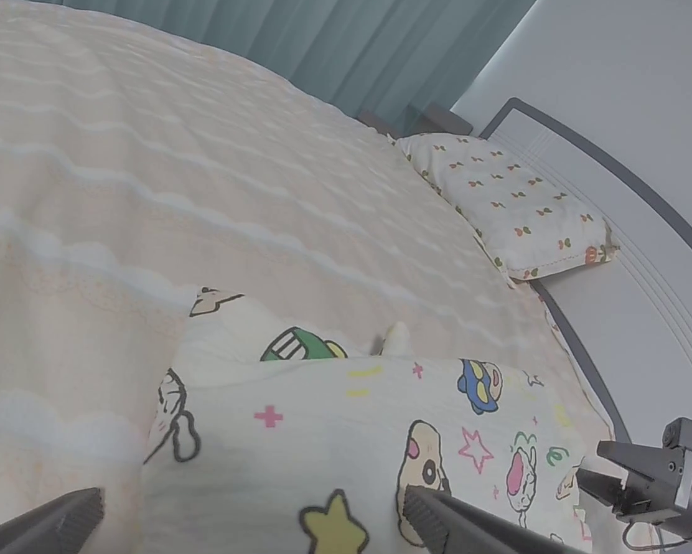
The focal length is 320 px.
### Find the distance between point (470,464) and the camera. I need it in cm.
Roughly 13.4 centimetres.

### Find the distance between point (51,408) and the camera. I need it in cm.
Roughly 6.9 centimetres.

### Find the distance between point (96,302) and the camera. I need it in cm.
Roughly 10.5 centimetres.

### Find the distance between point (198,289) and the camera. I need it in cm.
Roughly 14.7 centimetres.

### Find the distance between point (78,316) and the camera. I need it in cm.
Roughly 9.6 centimetres.

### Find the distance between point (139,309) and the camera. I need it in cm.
Roughly 11.7 centimetres.

